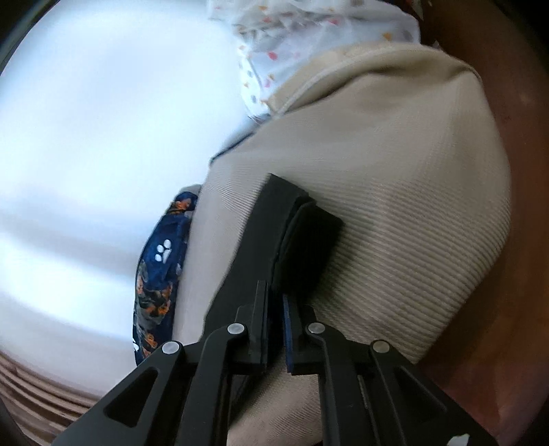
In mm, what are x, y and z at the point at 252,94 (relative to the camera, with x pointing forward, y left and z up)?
(550, 68, 430)

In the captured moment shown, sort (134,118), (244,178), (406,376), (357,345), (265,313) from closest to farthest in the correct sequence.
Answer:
(406,376) → (357,345) → (265,313) → (244,178) → (134,118)

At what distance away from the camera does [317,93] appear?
0.977ft

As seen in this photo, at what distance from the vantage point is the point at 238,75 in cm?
57.8

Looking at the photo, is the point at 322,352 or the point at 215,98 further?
the point at 215,98

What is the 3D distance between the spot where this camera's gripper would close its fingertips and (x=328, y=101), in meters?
0.246

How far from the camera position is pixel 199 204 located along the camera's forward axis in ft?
1.811

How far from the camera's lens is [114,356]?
2.370ft

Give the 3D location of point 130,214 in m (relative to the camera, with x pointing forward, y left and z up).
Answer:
(0.601, 0.495, 0.063)

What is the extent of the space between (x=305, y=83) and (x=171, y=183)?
52.5 centimetres

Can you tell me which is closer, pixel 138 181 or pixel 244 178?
pixel 244 178

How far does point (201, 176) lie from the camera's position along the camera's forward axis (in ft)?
2.171

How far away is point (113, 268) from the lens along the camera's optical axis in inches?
24.67

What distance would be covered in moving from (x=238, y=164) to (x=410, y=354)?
0.340 m

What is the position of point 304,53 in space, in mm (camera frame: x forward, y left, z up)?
(308, -62, 364)

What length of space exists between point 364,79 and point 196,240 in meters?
0.464

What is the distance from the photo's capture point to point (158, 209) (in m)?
0.638

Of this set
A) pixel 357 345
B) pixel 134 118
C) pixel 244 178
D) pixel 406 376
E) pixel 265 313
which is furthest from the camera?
pixel 134 118

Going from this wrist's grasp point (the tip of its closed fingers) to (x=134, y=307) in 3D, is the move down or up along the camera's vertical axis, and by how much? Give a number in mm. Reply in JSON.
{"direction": "down", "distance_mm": 270}

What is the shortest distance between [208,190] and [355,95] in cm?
39.5

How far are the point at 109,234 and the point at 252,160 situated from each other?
0.636 metres

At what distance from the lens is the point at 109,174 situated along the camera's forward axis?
1.723 feet

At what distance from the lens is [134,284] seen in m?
0.680

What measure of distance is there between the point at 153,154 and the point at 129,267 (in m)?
0.424

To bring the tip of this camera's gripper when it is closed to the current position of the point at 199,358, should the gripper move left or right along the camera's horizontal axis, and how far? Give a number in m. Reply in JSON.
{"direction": "left", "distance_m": 0.029}

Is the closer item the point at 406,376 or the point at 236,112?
the point at 406,376

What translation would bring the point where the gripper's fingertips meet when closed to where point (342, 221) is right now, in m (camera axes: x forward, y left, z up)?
(0.004, -0.044, 0.044)
